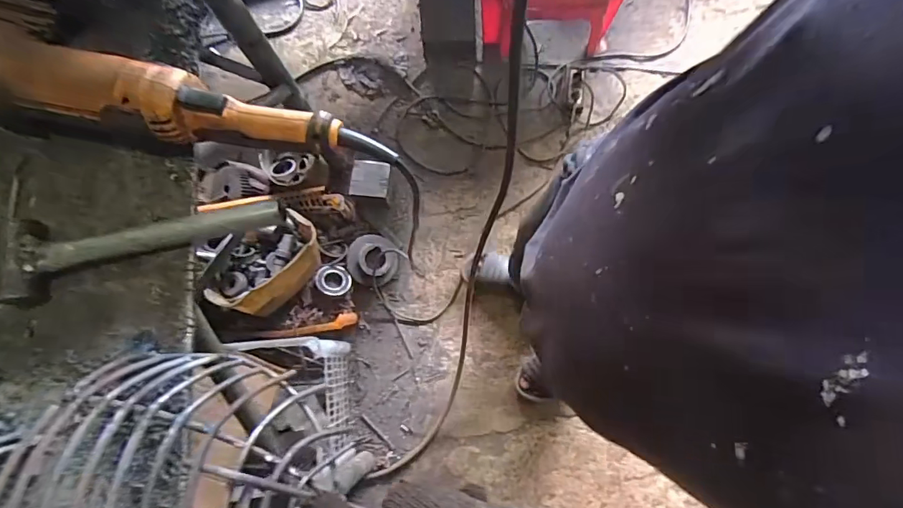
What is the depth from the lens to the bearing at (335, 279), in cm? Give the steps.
Opposite edges: (313, 281), (352, 281)
Actual span across the view: about 10.2 cm
Span in the image = 352 - 313 = 39 px
Focal length: about 470 px
Depth = focal length * actual span / span in the image = 470 * 10.2 / 39 = 122.9 cm
